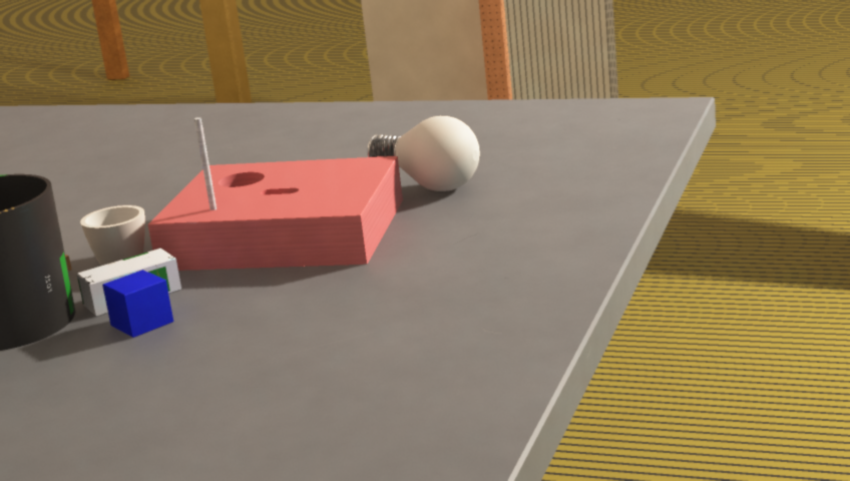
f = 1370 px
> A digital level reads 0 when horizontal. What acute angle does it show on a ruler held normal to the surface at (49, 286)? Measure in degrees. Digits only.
1
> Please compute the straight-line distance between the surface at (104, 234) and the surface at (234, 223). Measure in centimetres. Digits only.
10
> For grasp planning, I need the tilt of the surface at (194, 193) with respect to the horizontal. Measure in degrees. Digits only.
0
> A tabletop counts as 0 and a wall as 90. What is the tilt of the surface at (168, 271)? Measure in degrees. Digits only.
90
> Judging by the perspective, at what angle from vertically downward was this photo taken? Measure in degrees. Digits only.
69
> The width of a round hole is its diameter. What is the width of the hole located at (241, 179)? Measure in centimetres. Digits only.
3
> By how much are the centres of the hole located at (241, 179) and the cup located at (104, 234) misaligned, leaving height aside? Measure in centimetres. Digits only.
10
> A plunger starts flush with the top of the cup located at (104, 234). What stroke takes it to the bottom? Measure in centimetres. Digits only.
3
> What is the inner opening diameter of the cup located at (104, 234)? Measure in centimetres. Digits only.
4
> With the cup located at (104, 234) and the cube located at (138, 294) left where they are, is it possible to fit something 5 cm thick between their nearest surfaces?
yep
